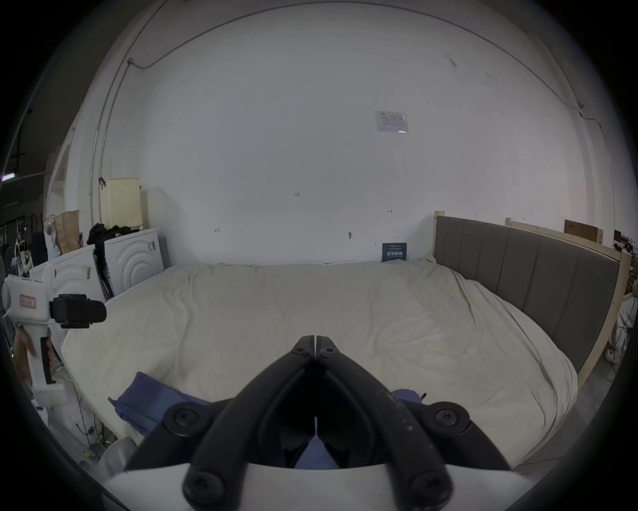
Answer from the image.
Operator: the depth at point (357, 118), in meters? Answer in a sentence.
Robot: The distance between the lens and point (357, 118) is 1.026m.
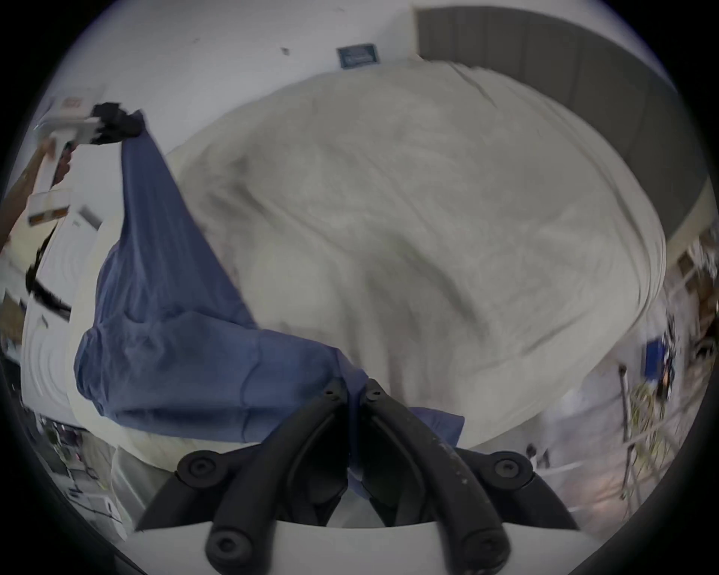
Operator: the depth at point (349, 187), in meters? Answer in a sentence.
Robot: The distance between the lens and point (349, 187) is 0.190m.
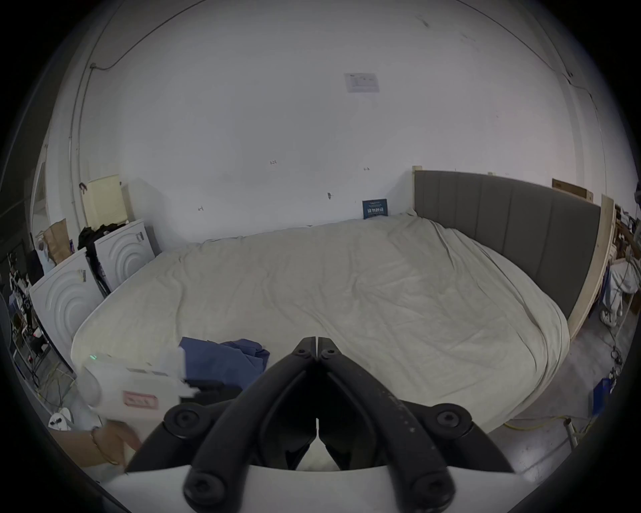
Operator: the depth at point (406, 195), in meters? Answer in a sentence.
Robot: The distance between the lens and point (406, 195) is 1.220m.
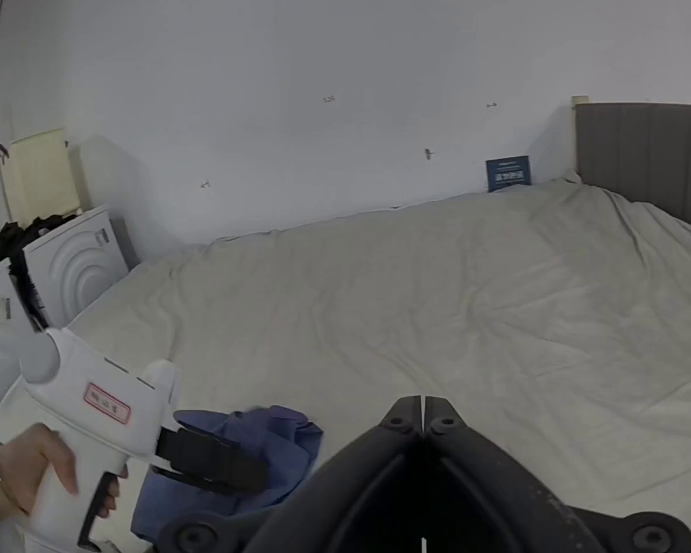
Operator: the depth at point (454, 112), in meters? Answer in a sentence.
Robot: The distance between the lens and point (454, 112) is 1.080m.
